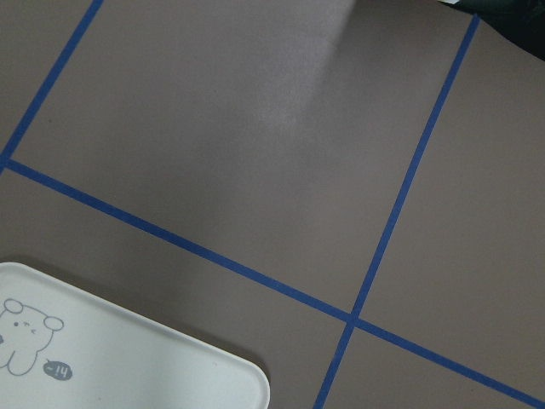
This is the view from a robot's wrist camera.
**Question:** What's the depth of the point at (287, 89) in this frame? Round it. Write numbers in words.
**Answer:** Forty-five centimetres.

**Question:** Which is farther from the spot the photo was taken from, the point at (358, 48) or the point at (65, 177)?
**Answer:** The point at (358, 48).

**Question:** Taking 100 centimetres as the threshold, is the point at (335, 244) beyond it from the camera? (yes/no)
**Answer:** No.

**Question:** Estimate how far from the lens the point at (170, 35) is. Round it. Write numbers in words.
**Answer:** Forty-four centimetres.

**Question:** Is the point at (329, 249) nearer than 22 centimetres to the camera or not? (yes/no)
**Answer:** No.

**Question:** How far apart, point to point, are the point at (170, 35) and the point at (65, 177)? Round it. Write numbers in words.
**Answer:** Nineteen centimetres.

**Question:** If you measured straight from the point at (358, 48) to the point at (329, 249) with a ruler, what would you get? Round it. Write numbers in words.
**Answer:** Twenty-four centimetres.

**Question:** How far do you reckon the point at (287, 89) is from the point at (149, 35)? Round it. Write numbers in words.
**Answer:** Sixteen centimetres.

